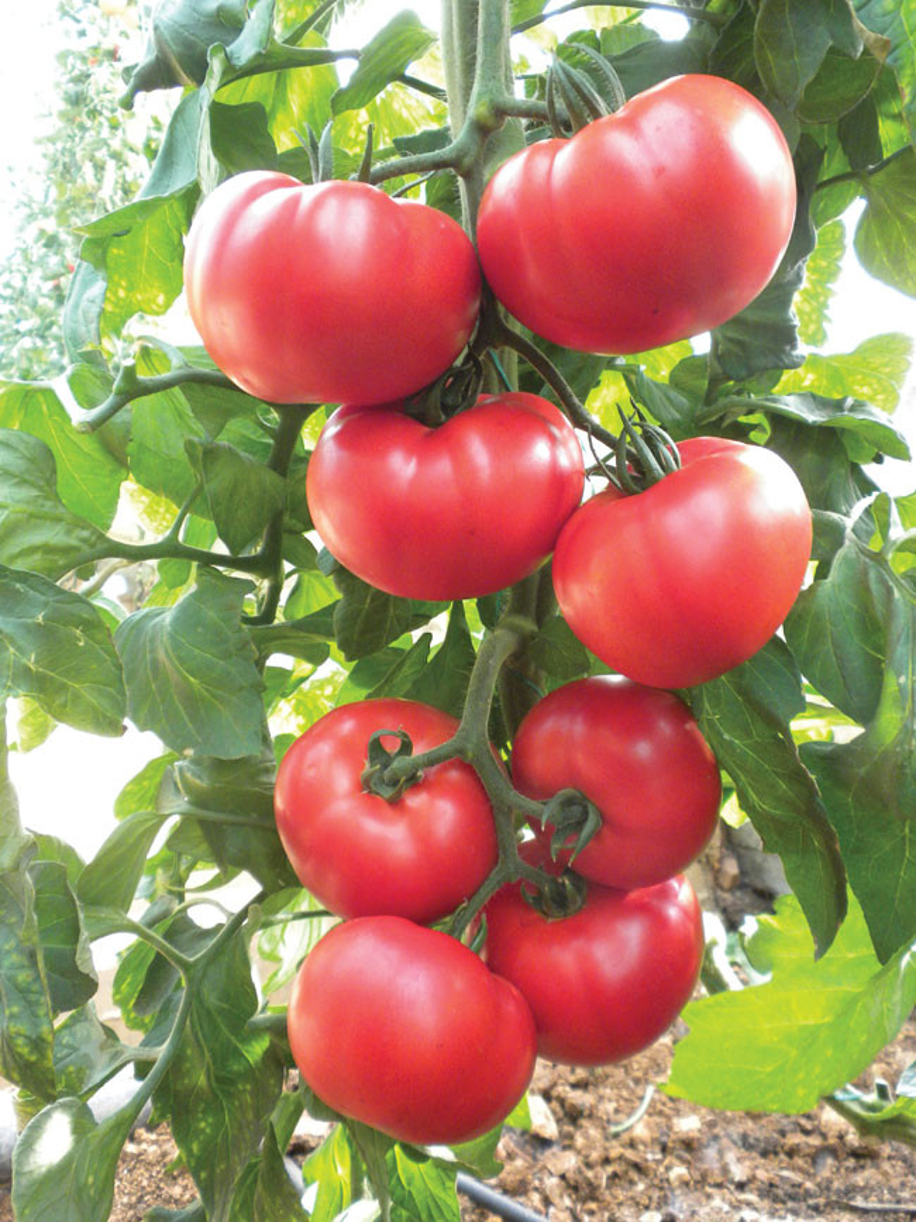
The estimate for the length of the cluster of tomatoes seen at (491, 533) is 273mm.
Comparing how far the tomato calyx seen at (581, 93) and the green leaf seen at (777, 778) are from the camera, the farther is the green leaf.
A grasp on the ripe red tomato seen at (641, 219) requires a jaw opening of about 80mm.
